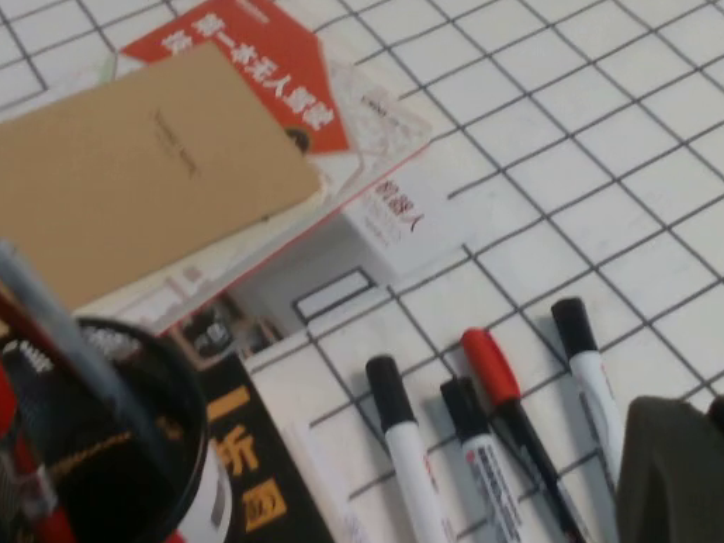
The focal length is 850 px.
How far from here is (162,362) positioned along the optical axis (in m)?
0.283

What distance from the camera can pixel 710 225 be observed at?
446 mm

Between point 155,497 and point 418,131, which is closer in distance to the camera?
point 155,497

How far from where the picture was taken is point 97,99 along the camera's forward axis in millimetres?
483

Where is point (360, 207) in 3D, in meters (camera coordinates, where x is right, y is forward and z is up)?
(-0.001, 0.463, 0.035)

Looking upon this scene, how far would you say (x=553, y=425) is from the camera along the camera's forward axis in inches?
15.37

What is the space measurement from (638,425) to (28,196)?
15.92 inches

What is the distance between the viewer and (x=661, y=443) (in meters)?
0.098

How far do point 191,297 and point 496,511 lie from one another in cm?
17.7

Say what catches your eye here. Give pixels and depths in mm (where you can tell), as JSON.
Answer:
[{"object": "black mesh pen holder", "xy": [184, 494]}, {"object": "grey pen", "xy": [72, 356], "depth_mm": 273}]

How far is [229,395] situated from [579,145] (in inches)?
9.69

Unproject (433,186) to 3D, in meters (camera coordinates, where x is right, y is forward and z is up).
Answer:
(0.039, 0.470, 0.047)

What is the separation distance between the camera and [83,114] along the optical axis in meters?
0.478

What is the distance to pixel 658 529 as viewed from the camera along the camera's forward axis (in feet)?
0.324

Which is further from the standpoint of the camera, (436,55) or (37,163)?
(436,55)

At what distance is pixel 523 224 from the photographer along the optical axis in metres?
0.454

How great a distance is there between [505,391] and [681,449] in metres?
0.298
